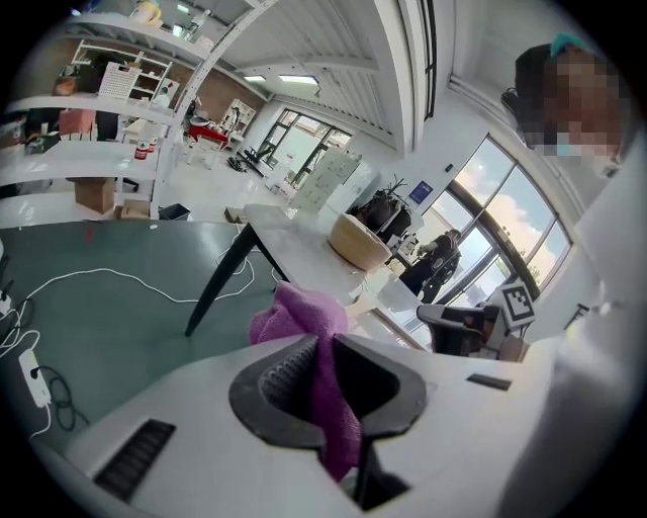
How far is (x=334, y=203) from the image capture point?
9.836 ft

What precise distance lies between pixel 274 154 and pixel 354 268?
18.442 feet

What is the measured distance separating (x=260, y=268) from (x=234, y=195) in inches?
88.20

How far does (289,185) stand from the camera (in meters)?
4.048

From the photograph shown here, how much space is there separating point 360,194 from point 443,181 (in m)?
1.781

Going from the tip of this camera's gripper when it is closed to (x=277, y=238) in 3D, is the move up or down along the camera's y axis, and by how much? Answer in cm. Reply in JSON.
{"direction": "up", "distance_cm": 9.2}

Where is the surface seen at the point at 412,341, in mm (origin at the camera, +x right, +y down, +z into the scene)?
(216, 196, 305)

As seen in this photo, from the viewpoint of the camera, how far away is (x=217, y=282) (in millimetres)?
370

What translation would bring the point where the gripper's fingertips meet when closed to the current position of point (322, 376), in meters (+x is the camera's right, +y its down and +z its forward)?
(-0.007, 0.029, -0.019)

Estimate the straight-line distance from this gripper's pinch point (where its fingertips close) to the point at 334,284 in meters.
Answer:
0.172

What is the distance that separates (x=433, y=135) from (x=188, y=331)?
462.6cm

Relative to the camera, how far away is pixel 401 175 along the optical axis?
9.049ft

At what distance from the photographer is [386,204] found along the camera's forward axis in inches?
92.17

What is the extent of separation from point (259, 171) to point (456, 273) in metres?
6.178

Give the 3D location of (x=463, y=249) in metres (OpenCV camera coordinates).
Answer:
(3.034, -0.209, 2.573)

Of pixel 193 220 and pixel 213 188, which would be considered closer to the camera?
pixel 193 220

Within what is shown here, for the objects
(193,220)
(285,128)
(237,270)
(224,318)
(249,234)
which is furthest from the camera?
(285,128)

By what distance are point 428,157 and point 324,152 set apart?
268.6 cm

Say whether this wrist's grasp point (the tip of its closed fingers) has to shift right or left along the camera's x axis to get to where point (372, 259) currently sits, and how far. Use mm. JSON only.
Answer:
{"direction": "right", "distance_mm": 137}

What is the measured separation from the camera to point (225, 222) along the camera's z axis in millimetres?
1987

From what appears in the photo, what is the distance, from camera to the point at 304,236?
0.365 metres

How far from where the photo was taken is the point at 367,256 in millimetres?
412

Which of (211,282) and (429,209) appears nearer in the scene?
(211,282)

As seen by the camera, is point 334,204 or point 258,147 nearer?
point 334,204

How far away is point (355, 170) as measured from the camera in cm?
280.8

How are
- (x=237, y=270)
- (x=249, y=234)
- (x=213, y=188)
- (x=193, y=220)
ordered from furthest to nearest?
1. (x=213, y=188)
2. (x=193, y=220)
3. (x=237, y=270)
4. (x=249, y=234)

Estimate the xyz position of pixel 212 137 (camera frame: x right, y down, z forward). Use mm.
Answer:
(-2060, -2311, 2046)
